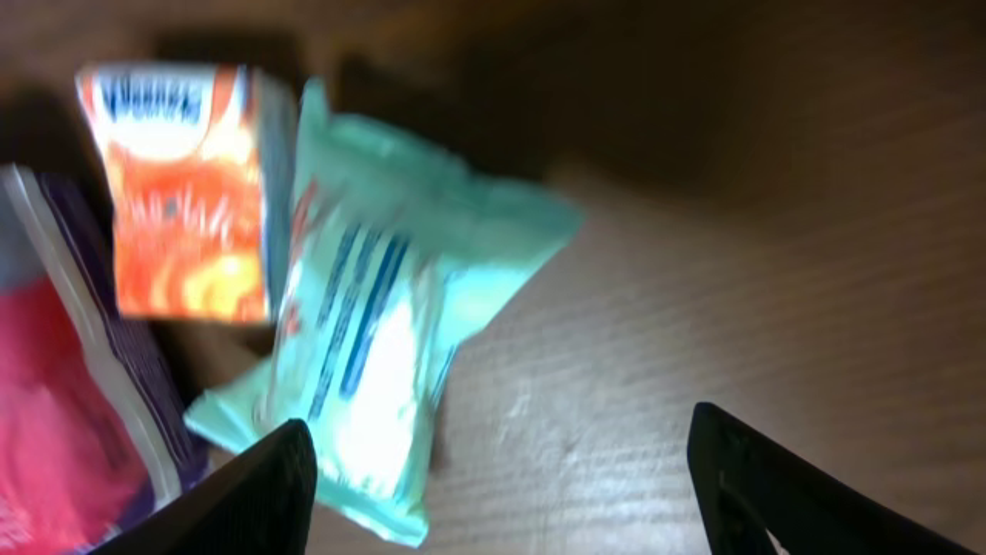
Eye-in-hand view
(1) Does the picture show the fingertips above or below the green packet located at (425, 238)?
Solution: Below
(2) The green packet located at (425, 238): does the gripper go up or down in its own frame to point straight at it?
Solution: Up
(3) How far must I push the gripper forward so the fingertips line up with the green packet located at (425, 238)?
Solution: Roughly 44 mm
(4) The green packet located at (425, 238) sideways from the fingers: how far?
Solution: Left 16 mm
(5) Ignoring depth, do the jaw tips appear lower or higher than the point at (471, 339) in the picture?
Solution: Lower
